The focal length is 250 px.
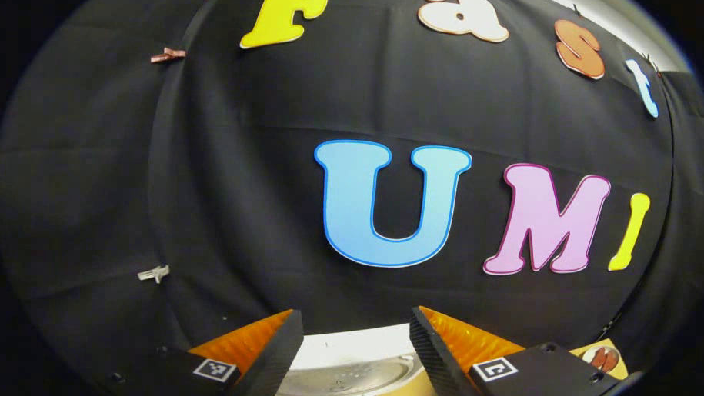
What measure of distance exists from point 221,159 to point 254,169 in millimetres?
90

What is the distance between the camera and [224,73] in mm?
497

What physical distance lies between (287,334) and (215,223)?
535 millimetres

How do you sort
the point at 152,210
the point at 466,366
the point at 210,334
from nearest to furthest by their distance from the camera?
the point at 466,366
the point at 152,210
the point at 210,334

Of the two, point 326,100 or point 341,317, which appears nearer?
point 326,100

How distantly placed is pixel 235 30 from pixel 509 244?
0.954 meters

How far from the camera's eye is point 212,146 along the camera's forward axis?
1.686 ft

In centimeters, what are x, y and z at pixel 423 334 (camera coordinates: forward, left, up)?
(11.2, -3.9, -8.5)

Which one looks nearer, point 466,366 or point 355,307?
point 466,366

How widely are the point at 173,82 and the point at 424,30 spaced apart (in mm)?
678

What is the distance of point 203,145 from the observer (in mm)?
516

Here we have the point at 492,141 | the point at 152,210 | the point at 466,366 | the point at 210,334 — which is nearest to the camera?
the point at 466,366

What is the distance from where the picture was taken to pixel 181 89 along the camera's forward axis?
0.502m

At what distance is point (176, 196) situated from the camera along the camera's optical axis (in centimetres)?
53.8

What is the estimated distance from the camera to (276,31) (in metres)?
0.465

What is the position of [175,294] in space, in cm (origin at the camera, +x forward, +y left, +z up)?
(55.7, 54.1, -33.4)

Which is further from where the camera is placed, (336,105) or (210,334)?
(210,334)

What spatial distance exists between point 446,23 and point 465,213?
50.4 cm

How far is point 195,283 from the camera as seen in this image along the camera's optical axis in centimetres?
57.4

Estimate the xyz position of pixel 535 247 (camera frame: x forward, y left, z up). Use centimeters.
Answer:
(45.3, -43.6, -13.2)

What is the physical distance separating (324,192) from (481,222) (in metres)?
0.348

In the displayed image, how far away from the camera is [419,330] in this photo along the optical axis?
4.66 inches

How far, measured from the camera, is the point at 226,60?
1.616 feet
